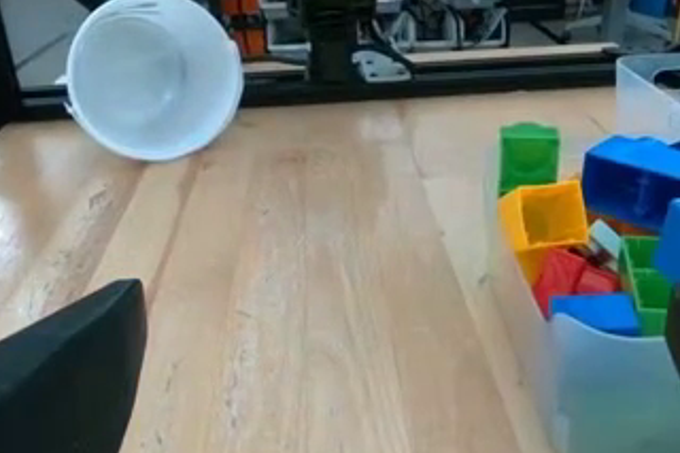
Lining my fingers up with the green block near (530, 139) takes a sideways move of 9.2 cm right.
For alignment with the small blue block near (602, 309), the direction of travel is right.
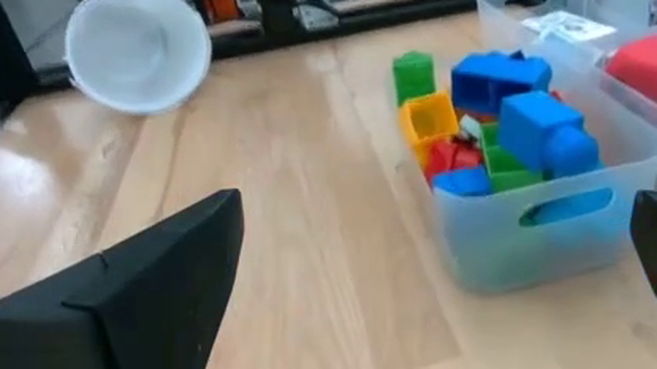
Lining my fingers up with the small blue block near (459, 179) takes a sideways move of 2.9 cm right.
